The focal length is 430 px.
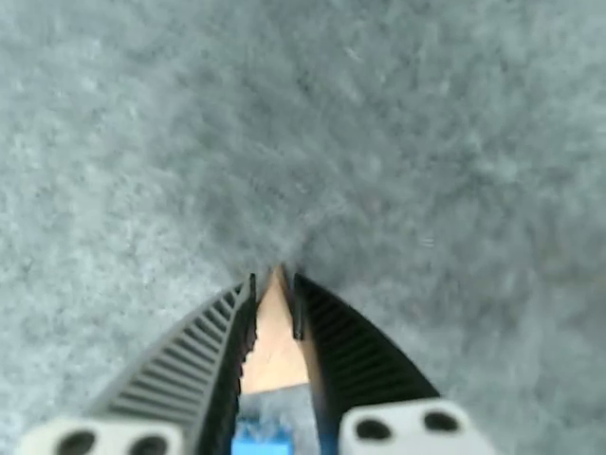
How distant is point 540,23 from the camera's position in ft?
0.291

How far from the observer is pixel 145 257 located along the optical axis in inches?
4.73

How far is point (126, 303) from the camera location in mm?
126

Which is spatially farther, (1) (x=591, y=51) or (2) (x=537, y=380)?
(2) (x=537, y=380)

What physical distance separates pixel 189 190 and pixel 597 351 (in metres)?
0.118

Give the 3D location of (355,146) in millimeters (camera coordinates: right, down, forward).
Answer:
(12, -19, 102)

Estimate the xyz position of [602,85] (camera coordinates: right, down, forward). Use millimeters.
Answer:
(64, -30, 93)

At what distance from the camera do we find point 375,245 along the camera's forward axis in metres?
0.114

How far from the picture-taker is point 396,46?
93 millimetres

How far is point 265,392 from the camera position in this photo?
133mm

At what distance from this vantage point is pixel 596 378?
12.3cm

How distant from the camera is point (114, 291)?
0.409ft

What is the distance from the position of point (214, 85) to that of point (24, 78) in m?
0.049

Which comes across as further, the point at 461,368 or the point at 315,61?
the point at 461,368

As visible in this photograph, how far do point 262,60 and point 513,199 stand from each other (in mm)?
67

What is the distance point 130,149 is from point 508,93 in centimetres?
9.0

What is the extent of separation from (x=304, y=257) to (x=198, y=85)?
0.051m

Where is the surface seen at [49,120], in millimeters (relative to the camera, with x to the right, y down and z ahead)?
(-64, -27, 108)

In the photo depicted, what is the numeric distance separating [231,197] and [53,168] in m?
0.048

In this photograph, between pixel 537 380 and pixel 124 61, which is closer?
pixel 124 61

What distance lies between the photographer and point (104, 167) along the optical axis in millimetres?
111
